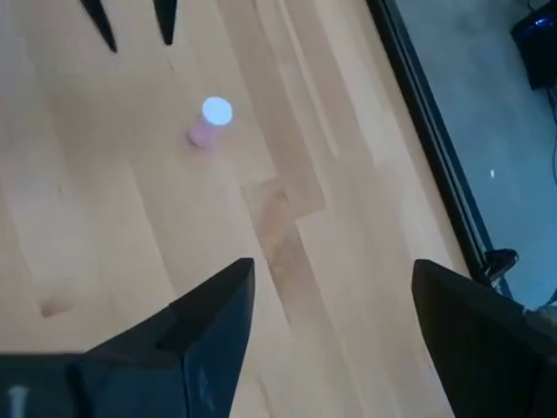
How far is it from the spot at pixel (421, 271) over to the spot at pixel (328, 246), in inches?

approx. 12.7 inches

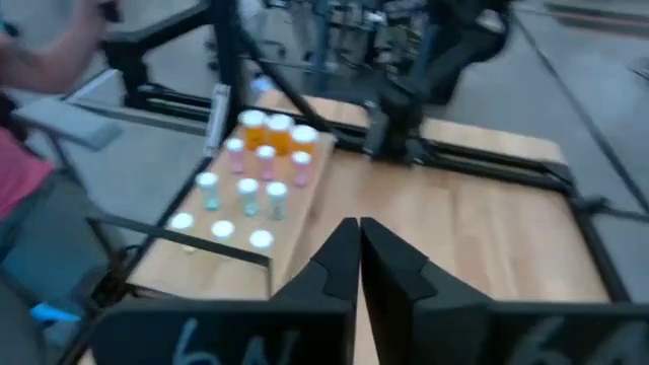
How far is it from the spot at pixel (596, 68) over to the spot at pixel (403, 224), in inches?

approx. 162.0 inches

